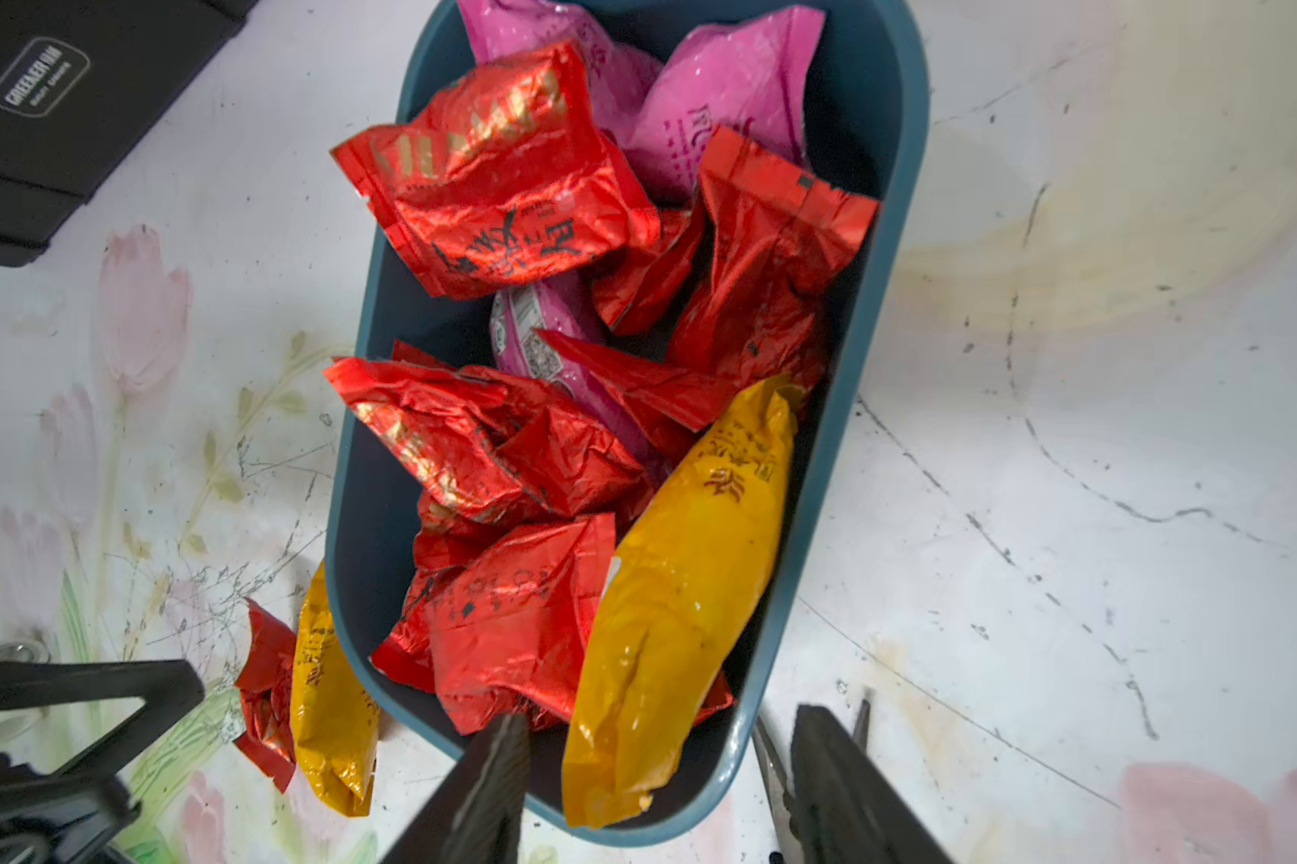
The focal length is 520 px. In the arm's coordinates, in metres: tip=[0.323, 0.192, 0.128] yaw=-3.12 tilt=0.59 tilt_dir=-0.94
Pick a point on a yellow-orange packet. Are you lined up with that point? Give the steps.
Yellow-orange packet: pixel (674, 600)
Going straight down, the gripper lands at: (682, 703)
Error right in the image ≈ -0.004 m
Error up in the image ≈ 0.018 m
Image right, in the arm's axes = (cos(yaw), sin(yaw)) = (cos(-3.12), sin(-3.12)) = (-1.000, -0.022)
Image up, in the arm's axes = (-sin(yaw), cos(yaw)) = (0.022, -1.000)
Move = error right × image right + error up × image up = -0.004 × (-1.000, -0.022) + 0.018 × (0.022, -1.000) = (0.004, -0.018) m
Target = tip + move = (0.323, 0.192) + (0.004, -0.018) = (0.327, 0.174) m
Distance to move = √(0.004² + (-0.018)²) = 0.018 m
Lined up (within 0.02 m)? 0.018 < 0.02, so yes
